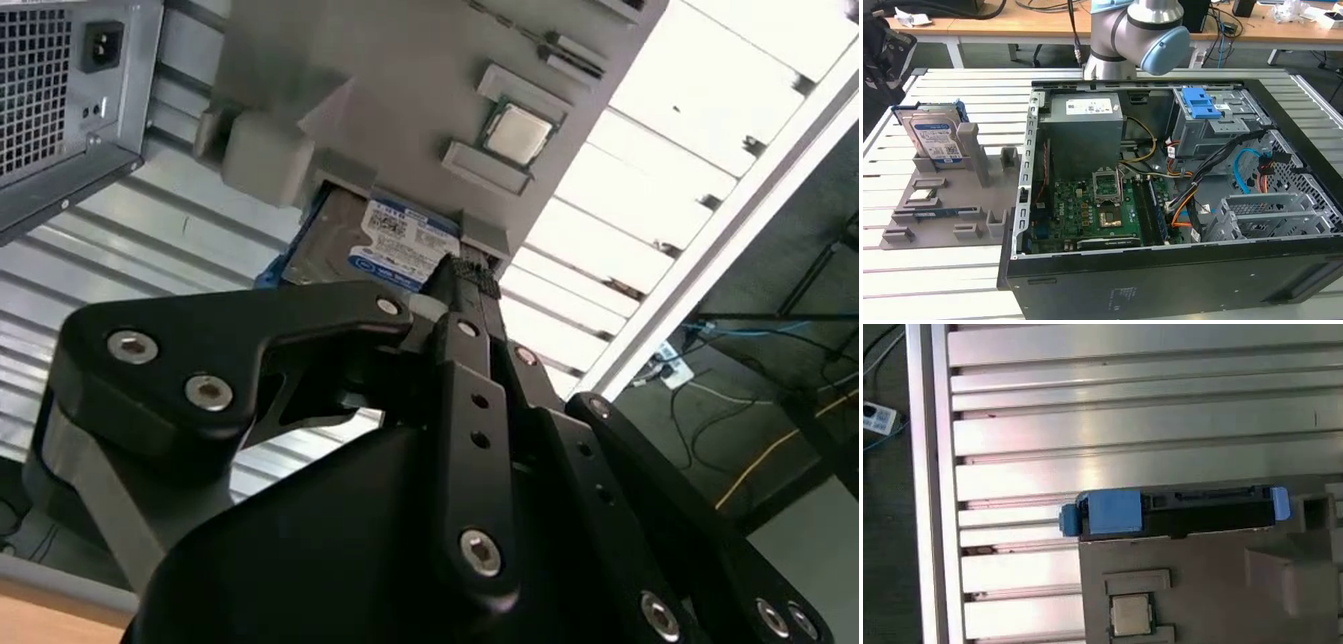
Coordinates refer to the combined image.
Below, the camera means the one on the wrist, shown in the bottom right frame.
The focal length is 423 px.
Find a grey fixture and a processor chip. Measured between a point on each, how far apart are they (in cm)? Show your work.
Grey fixture: at (1221, 563), depth ≈ 36.3 cm
Processor chip: at (1132, 614), depth ≈ 34.9 cm
Offset across the image ≈ 8.6 cm
Depth offset = 36.3 - 34.9 = 1.4 cm
Distance = sqrt(offset across the image^2 + depth offset^2) = sqrt(8.6^2 + 1.4^2) = 8.7 cm
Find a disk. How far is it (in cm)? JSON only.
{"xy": [1200, 510], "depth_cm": 21.6}
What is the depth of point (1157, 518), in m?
0.215
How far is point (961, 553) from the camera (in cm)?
36.9
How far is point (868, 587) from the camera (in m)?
1.183
